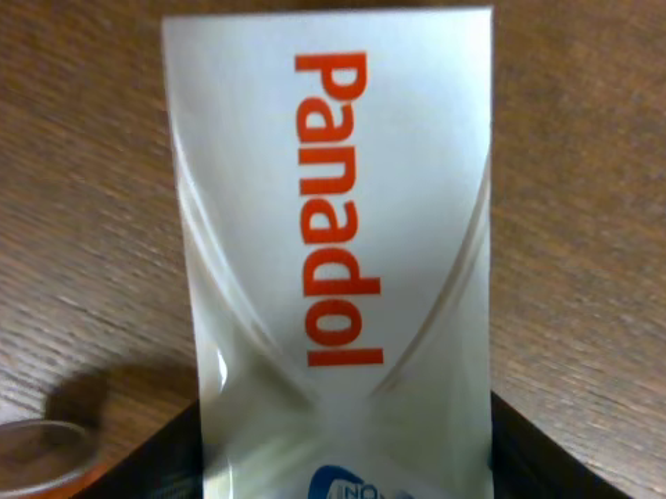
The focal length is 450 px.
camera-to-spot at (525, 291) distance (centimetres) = 9.9
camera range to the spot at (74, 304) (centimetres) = 10.6
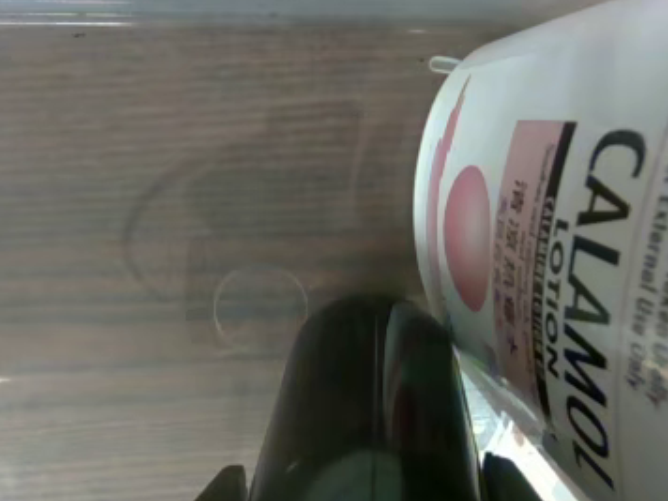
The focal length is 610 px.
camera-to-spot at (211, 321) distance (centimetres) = 13.3
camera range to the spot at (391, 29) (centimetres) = 12.2
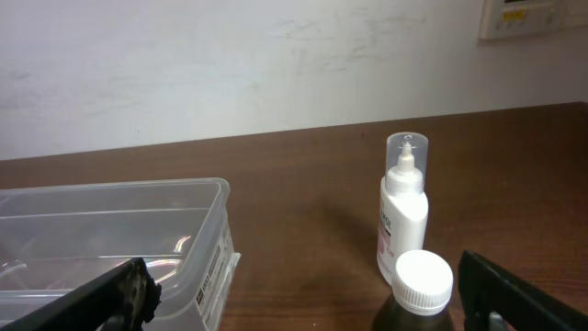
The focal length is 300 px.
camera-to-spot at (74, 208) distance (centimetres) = 32.1
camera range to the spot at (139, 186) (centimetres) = 29.8
